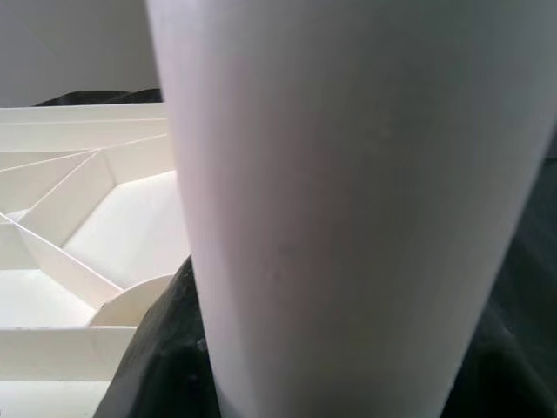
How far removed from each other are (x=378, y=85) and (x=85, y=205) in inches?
10.25

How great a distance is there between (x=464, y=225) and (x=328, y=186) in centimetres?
2.3

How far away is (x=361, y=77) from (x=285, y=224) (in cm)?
2.2

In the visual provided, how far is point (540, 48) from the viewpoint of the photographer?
0.04m

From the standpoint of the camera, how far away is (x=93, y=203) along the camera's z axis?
0.851 ft

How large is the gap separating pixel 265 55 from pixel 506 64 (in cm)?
2.9

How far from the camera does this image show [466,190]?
50 mm

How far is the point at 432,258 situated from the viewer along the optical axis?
0.05m

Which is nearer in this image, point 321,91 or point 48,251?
point 321,91

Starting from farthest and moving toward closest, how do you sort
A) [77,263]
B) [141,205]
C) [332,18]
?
[141,205] → [77,263] → [332,18]

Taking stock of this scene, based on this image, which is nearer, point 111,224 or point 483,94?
point 483,94

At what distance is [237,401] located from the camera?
62 millimetres

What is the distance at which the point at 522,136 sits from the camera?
5.0 cm

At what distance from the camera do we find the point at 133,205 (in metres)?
0.26

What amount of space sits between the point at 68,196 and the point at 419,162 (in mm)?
262

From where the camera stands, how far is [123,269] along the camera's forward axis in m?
0.20

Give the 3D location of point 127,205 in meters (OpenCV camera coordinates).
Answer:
(-0.110, 0.000, 0.257)

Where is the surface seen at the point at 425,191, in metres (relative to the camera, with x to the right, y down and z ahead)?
(0.020, -0.002, 0.048)

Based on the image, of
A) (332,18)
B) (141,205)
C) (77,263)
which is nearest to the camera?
(332,18)

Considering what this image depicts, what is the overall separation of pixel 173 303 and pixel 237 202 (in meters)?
0.03

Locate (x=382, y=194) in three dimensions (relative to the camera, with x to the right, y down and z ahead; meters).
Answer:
(0.014, -0.001, 0.047)

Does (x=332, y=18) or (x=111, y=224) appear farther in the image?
(x=111, y=224)

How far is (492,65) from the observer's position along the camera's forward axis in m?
0.04
